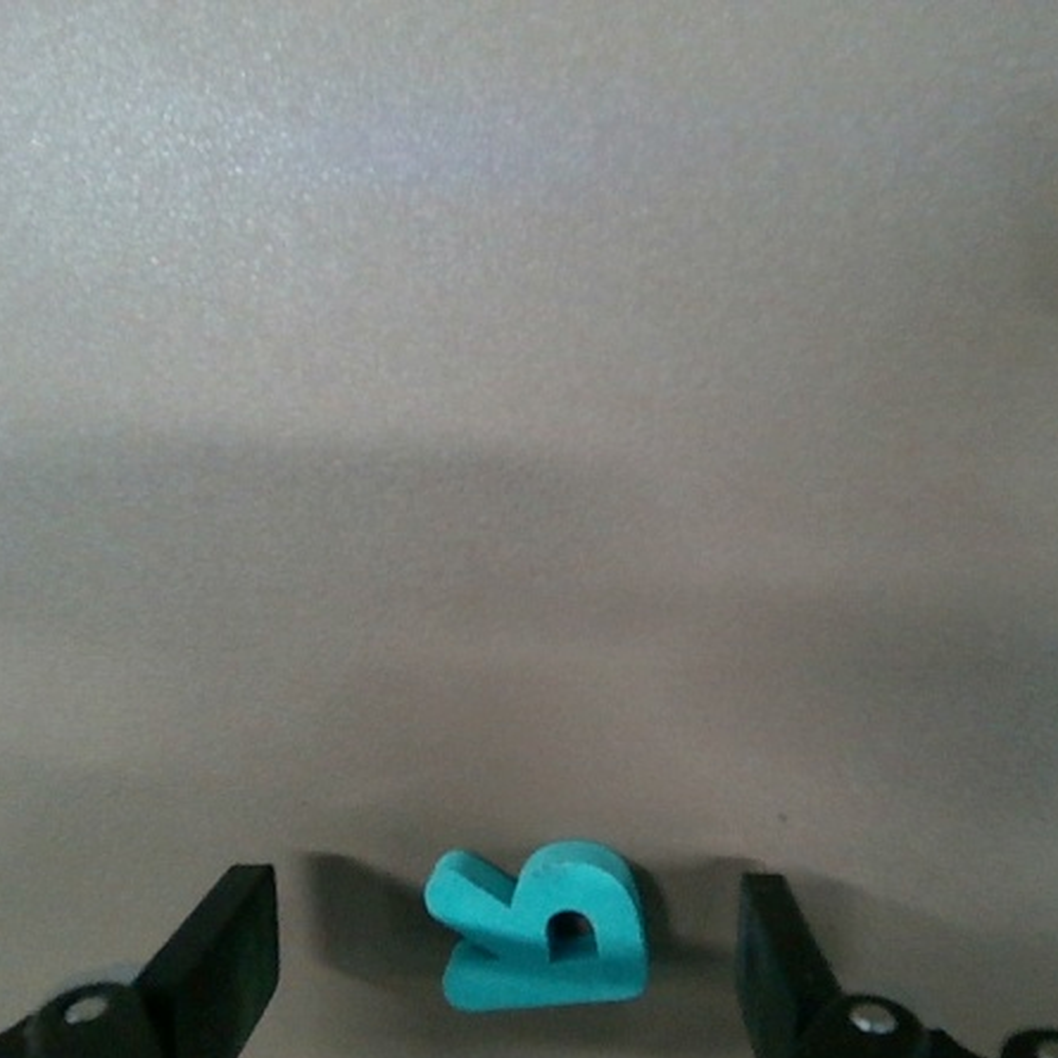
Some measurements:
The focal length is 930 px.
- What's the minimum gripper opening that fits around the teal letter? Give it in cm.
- 3.0 centimetres.
